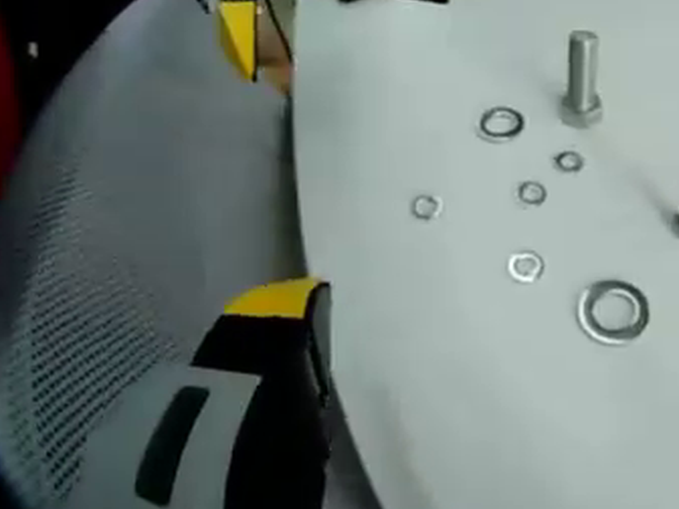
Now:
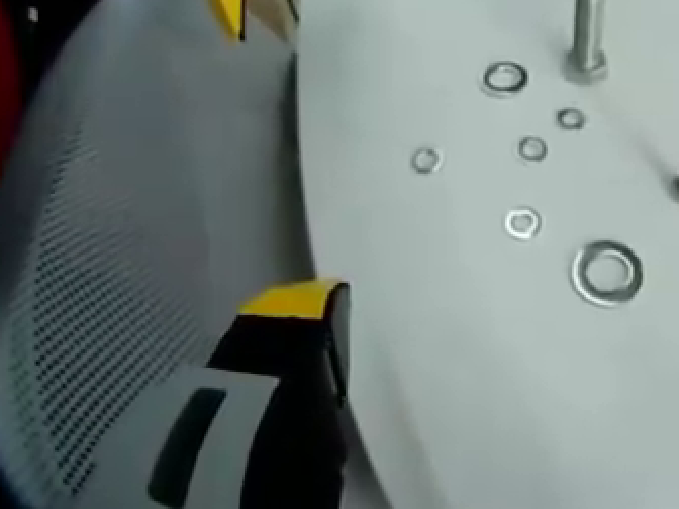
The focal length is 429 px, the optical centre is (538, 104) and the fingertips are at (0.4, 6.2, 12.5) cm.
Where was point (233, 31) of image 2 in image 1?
[245, 71]
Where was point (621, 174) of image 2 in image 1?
[621, 214]
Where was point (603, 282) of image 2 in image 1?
[609, 320]
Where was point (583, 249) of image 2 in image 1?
[588, 289]
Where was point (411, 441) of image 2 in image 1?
[414, 476]
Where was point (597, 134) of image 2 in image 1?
[595, 175]
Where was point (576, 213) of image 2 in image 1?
[579, 254]
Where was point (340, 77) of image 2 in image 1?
[337, 125]
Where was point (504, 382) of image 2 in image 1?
[510, 421]
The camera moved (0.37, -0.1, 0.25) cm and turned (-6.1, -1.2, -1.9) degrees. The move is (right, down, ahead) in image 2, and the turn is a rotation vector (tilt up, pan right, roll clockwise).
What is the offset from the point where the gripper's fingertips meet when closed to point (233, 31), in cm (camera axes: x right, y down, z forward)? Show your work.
In image 1: (245, 71)
Lens distortion: too large to triangulate
Estimated depth ~ 17.6 cm
Right of the camera ~ -15.5 cm
Down from the camera ~ -3.7 cm
From the fingertips = (right, down, depth) - fingertips = (-15.5, -3.7, 17.6) - (0.4, 6.2, 12.5) = (-15.9, -9.9, 5.1) cm
Would closing now pinch that exact spot? no
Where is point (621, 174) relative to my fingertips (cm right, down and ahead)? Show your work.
In image 1: (621, 214)
Lens distortion: small
Without the rotation = (621, 214) rotated by (6.1, 1.2, 1.9) degrees = (626, 170)
Shift in x = 626 - 621 = 5 px, too small to triangulate
Estimated depth ~ 24.9 cm
Right of the camera ~ 4.9 cm
Down from the camera ~ 4.2 cm
From the fingertips = (right, down, depth) - fingertips = (4.9, 4.2, 24.9) - (0.4, 6.2, 12.5) = (4.5, -2.0, 12.4) cm
Would closing now pinch that exact spot? no
